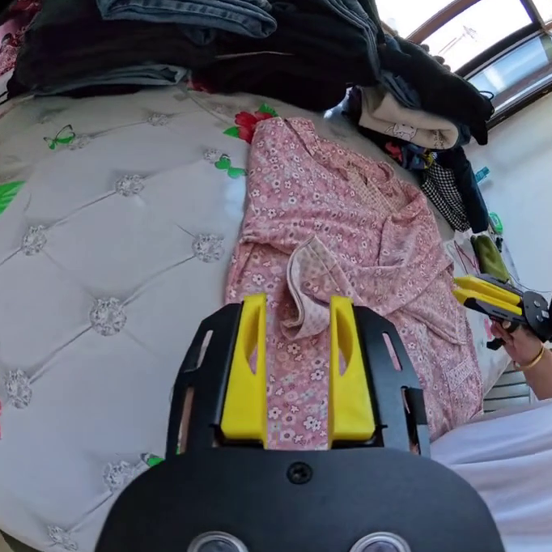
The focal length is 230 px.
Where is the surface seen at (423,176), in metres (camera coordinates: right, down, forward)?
(0.499, -0.362, 0.650)

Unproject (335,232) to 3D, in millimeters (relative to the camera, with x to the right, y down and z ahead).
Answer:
(84, -63, 316)

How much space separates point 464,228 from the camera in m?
0.675

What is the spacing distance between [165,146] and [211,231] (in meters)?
0.157

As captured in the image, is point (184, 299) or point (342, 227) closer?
point (184, 299)

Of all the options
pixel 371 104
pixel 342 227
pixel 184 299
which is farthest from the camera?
pixel 371 104

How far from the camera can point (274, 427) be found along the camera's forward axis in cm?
18.6

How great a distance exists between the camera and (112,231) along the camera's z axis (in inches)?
8.21

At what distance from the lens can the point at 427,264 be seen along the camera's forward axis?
0.418m

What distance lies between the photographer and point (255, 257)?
9.92 inches

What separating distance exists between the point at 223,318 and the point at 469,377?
0.580m

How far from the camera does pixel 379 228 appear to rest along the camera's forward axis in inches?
14.94

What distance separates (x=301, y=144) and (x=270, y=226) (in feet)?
0.706

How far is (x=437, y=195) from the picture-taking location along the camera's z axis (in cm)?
64.0

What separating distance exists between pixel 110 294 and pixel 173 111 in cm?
31.5

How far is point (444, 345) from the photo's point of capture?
0.370 meters

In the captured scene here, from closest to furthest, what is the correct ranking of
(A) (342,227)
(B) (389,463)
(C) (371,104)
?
(B) (389,463) → (A) (342,227) → (C) (371,104)

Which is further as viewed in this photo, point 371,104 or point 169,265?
point 371,104

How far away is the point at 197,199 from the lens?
10.51 inches

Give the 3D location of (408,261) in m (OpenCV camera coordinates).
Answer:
(0.245, -0.032, 0.381)

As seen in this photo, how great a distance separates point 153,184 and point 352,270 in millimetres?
277

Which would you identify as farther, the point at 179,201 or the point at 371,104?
the point at 371,104
